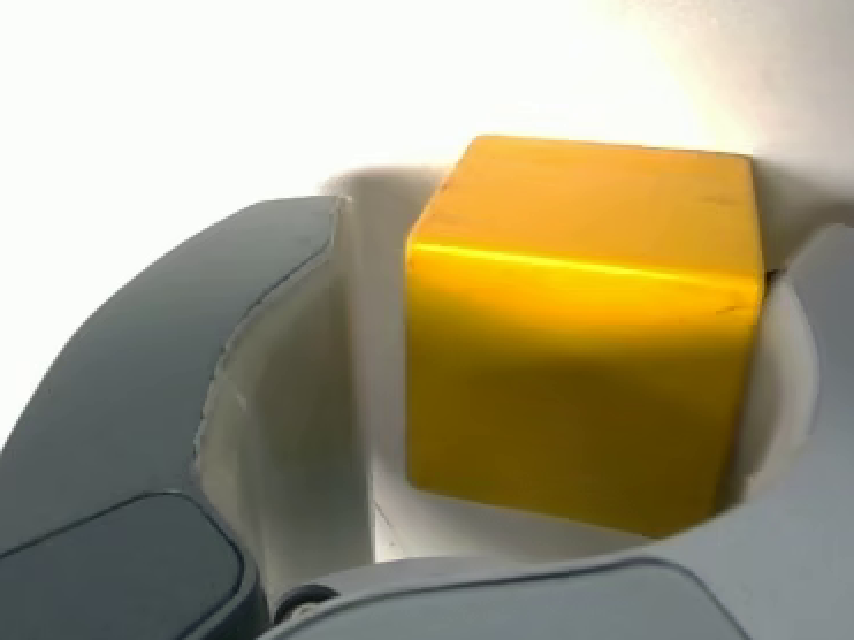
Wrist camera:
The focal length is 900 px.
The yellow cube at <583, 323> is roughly 3.9 centimeters across.
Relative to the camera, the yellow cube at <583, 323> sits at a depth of 10.1 centimeters.
